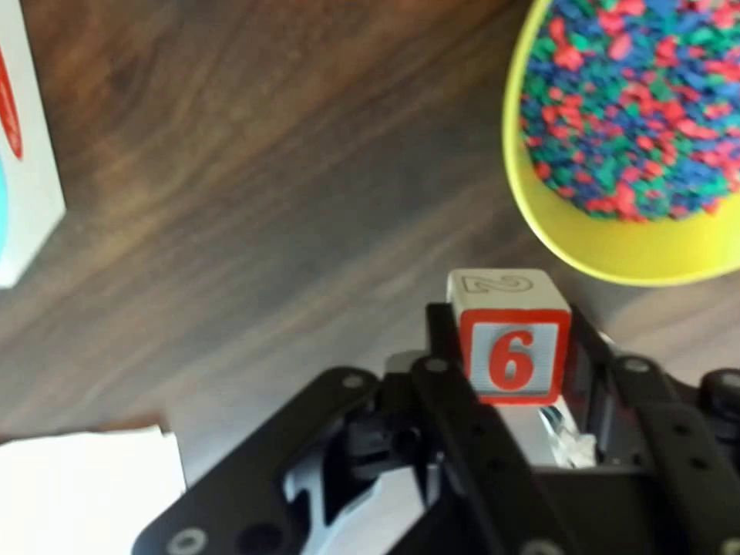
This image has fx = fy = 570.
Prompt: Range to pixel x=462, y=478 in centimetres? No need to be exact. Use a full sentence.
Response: The distance from the camera to pixel x=462, y=478 comes out to 8 centimetres.

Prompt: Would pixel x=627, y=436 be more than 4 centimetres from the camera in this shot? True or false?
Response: true

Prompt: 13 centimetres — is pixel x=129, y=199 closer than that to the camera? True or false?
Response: false

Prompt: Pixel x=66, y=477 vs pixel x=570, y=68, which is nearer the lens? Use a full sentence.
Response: Comparing pixel x=66, y=477 and pixel x=570, y=68, the smaller distance from the camera belongs to pixel x=570, y=68.

